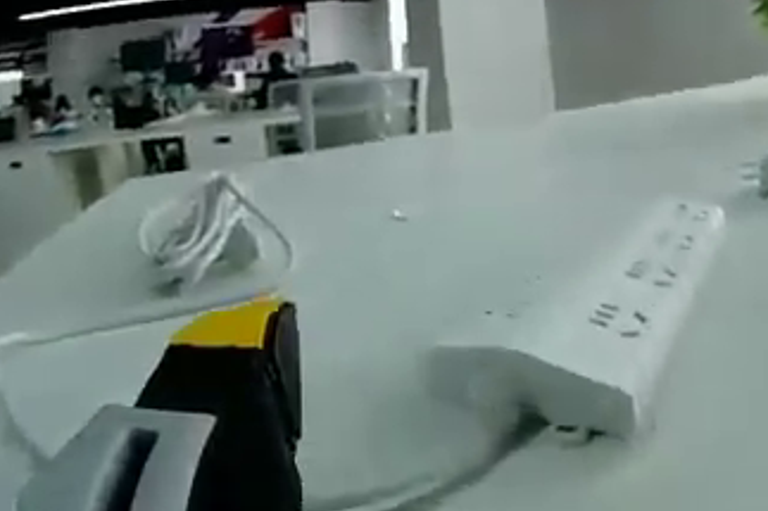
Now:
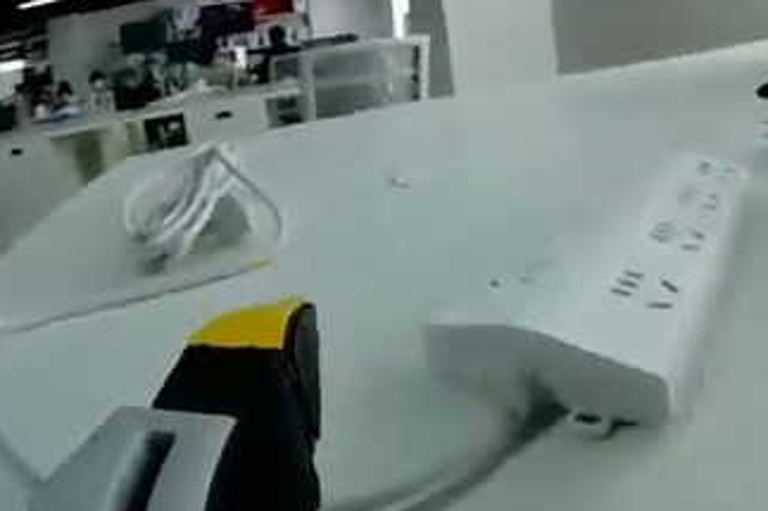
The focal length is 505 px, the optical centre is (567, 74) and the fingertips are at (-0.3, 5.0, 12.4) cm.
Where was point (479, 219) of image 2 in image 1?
[472, 255]
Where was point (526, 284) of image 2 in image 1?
[512, 318]
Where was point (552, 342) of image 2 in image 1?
[536, 361]
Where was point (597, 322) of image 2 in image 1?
[576, 348]
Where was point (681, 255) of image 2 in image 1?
[653, 290]
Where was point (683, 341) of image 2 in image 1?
[650, 365]
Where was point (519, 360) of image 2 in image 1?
[506, 377]
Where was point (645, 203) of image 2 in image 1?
[625, 242]
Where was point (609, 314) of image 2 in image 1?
[587, 341]
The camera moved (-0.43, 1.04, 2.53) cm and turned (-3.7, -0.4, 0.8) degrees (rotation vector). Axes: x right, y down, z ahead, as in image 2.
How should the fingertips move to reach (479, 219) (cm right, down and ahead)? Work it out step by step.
Same point in image 1: (472, 255)
Lens distortion: small
Corrected for the turn = (472, 255) rotated by (3.7, 0.4, -0.8) degrees = (480, 220)
Shift in x = 480 - 479 = 1 px, too small to triangulate
Depth ≈ 33.1 cm
Right of the camera ≈ -6.1 cm
Down from the camera ≈ 9.9 cm
From the fingertips = (right, down, depth) - fingertips = (-6.1, 9.9, 33.1) - (-0.3, 5.0, 12.4) = (-5.8, 4.9, 20.7) cm
Would the fingertips close on that exact spot? no
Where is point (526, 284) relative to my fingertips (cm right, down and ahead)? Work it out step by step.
Same point in image 1: (512, 318)
Lens distortion: too large to triangulate
Depth ≈ 17.8 cm
Right of the camera ≈ -1.5 cm
Down from the camera ≈ 7.9 cm
From the fingertips = (right, down, depth) - fingertips = (-1.5, 7.9, 17.8) - (-0.3, 5.0, 12.4) = (-1.2, 2.9, 5.4) cm
Would the fingertips close on that exact spot? no
